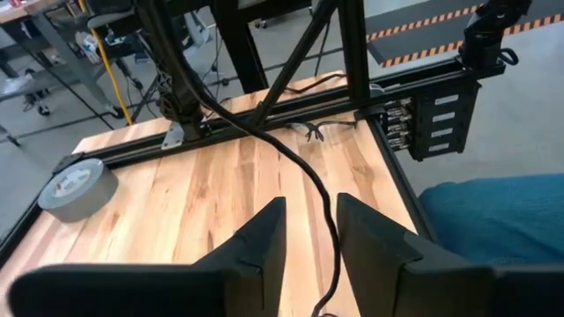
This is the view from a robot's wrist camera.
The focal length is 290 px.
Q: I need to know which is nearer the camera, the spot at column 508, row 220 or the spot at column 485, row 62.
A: The spot at column 508, row 220
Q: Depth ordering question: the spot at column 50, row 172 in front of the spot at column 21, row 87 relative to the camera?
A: Yep
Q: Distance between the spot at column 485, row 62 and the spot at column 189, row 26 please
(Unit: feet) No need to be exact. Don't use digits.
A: Seven feet
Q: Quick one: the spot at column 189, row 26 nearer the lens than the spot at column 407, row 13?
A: Yep
